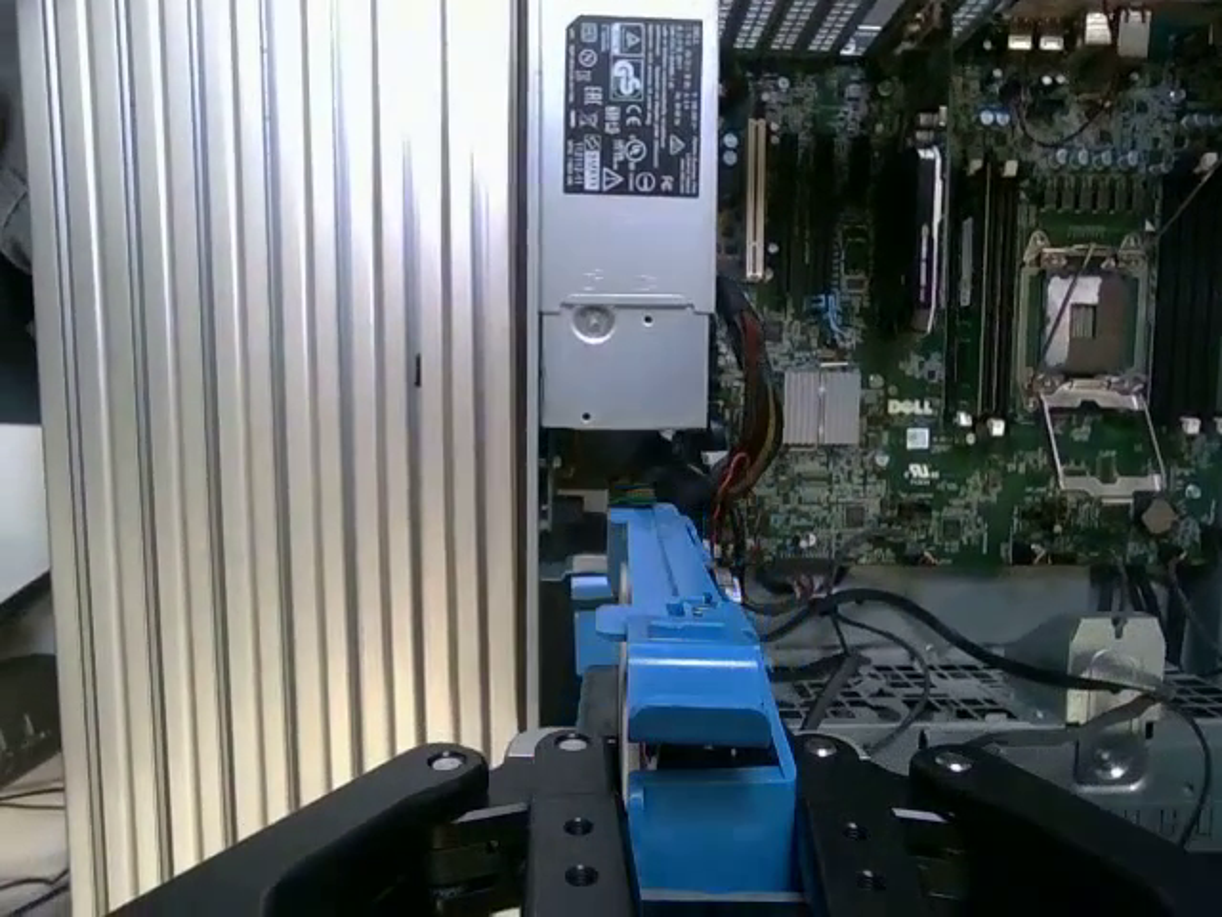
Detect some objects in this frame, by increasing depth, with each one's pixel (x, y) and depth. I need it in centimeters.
green motherboard: [1012, 419]; 43.1 cm
black cable: [841, 560]; 43.7 cm
black cable: [852, 595]; 43.8 cm
black cable: [1150, 604]; 45.6 cm
black cable: [1127, 600]; 45.7 cm

